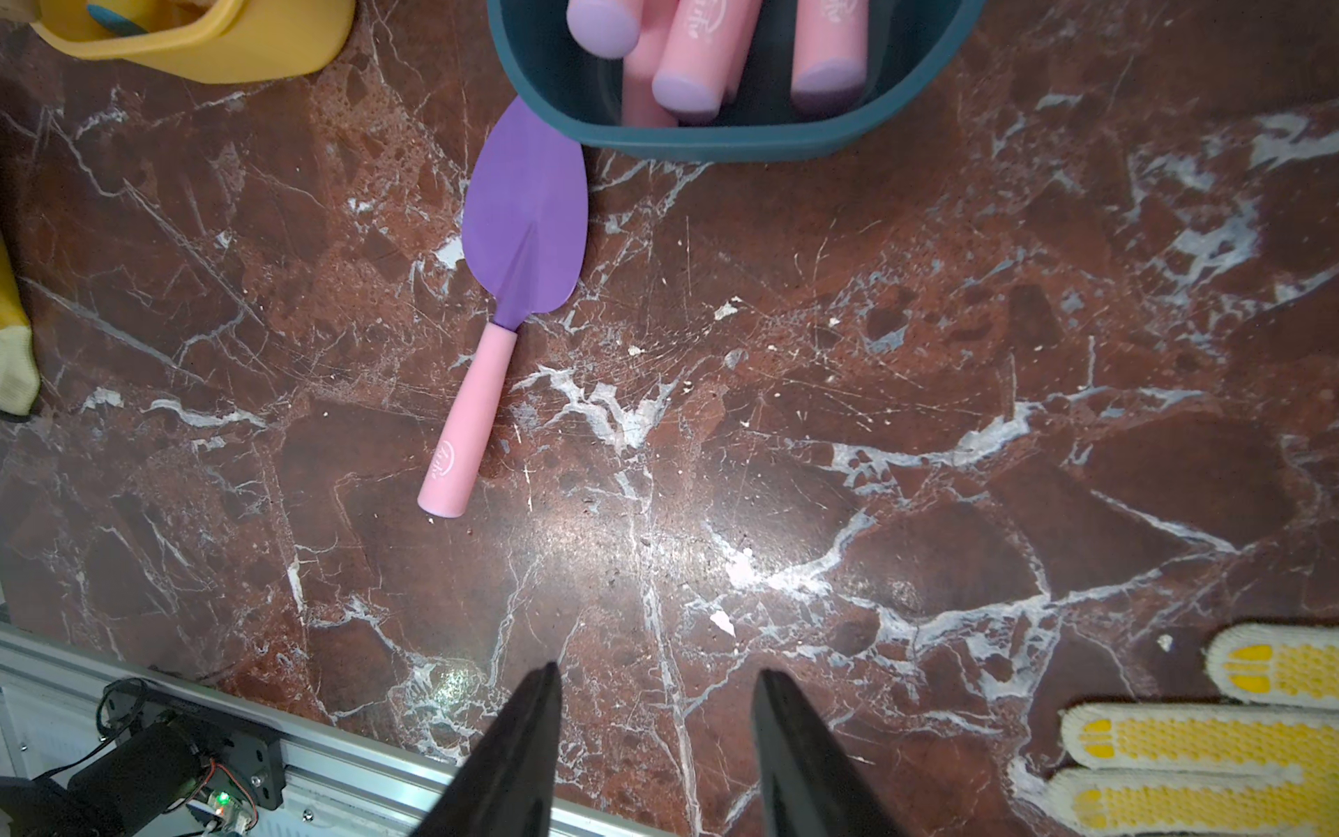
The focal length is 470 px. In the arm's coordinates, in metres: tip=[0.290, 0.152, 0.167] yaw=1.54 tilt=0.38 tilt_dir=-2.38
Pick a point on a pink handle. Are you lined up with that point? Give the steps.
Pink handle: pixel (469, 422)
Where the gripper would land: (741, 462)
Error right in the image ~ -0.143 m
Error up in the image ~ 0.017 m
Image right, in the arm's axes = (cos(yaw), sin(yaw)) = (cos(1.54), sin(1.54)) = (0.031, 1.000)
Image up, in the arm's axes = (-sin(yaw), cos(yaw)) = (-1.000, 0.031)
Move = error right * image right + error up * image up = -0.143 * (0.031, 1.000) + 0.017 * (-1.000, 0.031) = (-0.021, -0.142) m
New position = tip + move = (0.290, 0.152) + (-0.021, -0.142) = (0.269, 0.010) m
Length of the move = sqrt((-0.021)**2 + (-0.142)**2) = 0.144 m
Lined up (within 0.02 m)? 0.144 >= 0.02, so no
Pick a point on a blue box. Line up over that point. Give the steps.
Blue box: pixel (724, 137)
Where the gripper would land: (741, 462)
Error right in the image ~ -0.004 m
Error up in the image ~ 0.124 m
Image right, in the arm's axes = (cos(yaw), sin(yaw)) = (cos(1.54), sin(1.54)) = (0.031, 1.000)
Image up, in the arm's axes = (-sin(yaw), cos(yaw)) = (-1.000, 0.031)
Move = error right * image right + error up * image up = -0.004 * (0.031, 1.000) + 0.124 * (-1.000, 0.031) = (-0.124, 0.000) m
New position = tip + move = (0.290, 0.152) + (-0.124, 0.000) = (0.166, 0.152) m
Length of the move = sqrt((-0.124)**2 + 0.000**2) = 0.124 m
Lined up to begin with (within 0.02 m)? 0.124 >= 0.02, so no
